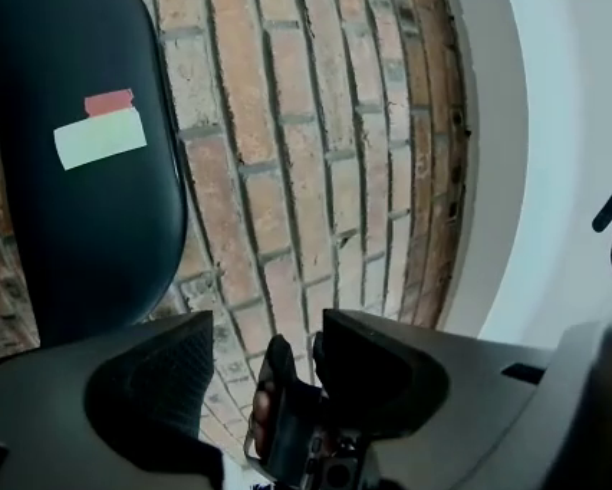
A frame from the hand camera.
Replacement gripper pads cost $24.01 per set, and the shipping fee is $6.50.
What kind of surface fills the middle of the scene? The middle of the scene is filled by a brick surface with visible mortar lines.
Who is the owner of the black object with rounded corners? The photo does not indicate who owns that object, so I cannot tell.
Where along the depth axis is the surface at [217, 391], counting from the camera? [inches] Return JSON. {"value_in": 14.3}
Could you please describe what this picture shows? The picture shows the dark jaws of a gripper in front of a brick surface, with a smooth black object bearing a red strip and a pale strip on the left and a white curved area on the right.
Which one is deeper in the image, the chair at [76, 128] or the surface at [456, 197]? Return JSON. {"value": "surface at [456, 197]"}
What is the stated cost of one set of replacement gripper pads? One set of replacement gripper pads costs $24.01.
